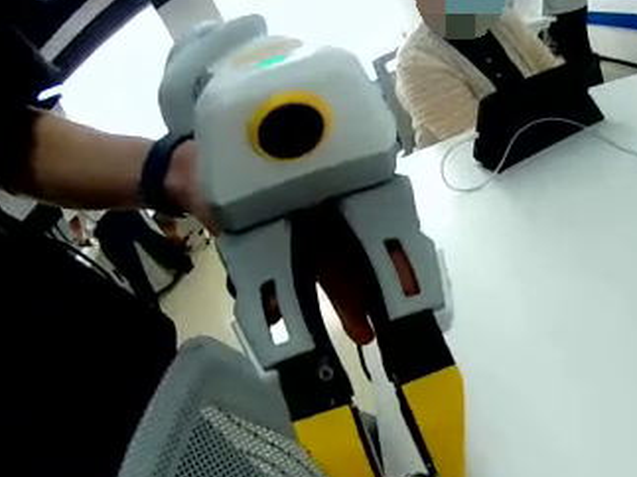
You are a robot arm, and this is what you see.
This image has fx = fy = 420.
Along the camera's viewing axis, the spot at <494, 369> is 28.9 cm out.
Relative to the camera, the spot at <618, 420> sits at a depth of 19.5 cm.
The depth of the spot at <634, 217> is 33.4 cm.
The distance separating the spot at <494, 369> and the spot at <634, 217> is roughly 22.9 cm.
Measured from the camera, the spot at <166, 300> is 333.5 cm away.
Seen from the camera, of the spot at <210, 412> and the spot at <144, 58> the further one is the spot at <144, 58>.
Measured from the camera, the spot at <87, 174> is 27.0 cm away.
